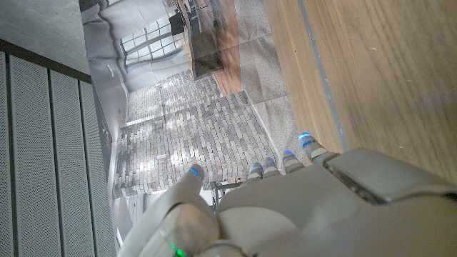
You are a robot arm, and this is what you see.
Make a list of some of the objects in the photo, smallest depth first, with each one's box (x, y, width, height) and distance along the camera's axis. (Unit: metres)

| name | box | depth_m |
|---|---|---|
| grey perforated panel | [51, 71, 43, 186] | 1.158 |
| grey perforated panel | [81, 81, 35, 175] | 1.291 |

